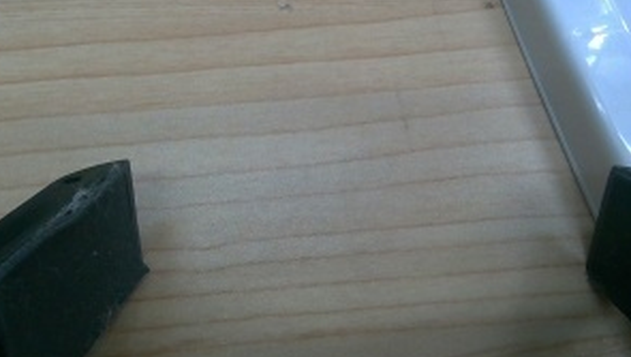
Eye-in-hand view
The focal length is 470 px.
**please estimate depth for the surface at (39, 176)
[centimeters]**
Approximately 10.8 centimeters.

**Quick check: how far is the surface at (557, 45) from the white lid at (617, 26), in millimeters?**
About 18 millimeters apart.

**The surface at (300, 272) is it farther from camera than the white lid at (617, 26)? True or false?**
False

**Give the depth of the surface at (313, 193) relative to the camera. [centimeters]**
10.6 centimeters, roughly.

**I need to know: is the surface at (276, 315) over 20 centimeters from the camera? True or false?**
False

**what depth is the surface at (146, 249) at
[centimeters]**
10.2 centimeters, roughly.

